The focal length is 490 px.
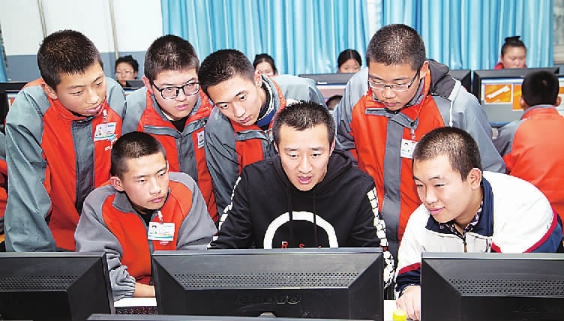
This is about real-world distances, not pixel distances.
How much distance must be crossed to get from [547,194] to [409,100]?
3.32ft

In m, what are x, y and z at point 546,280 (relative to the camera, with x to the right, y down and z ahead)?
(0.51, 0.23, 0.95)

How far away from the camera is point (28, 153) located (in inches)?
75.0

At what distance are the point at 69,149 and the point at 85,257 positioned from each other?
107 centimetres

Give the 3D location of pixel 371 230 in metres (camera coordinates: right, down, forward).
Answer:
(0.31, 0.24, 1.68)

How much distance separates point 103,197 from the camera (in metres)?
1.81

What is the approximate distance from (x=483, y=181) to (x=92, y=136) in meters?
1.52

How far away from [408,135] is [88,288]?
1339 mm

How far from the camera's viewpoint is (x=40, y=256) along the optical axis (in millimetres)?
1089

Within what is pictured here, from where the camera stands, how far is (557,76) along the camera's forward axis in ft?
10.2

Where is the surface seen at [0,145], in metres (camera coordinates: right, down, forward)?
(-1.45, -0.08, 2.52)

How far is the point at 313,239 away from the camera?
1.72 metres

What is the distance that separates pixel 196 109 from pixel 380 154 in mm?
802

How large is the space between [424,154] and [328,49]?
4034 millimetres

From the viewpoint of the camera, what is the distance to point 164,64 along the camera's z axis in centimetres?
192

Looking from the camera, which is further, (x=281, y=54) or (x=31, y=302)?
(x=281, y=54)

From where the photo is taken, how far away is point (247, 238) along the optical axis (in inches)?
69.5

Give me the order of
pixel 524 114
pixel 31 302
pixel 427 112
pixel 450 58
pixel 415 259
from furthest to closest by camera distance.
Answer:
pixel 450 58 > pixel 524 114 > pixel 427 112 > pixel 415 259 > pixel 31 302

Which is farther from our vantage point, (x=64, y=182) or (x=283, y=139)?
(x=64, y=182)

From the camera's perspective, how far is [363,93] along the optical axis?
6.83ft

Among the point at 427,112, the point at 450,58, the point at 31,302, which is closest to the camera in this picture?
the point at 31,302

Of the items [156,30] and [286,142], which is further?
[156,30]

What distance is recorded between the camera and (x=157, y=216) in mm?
1811
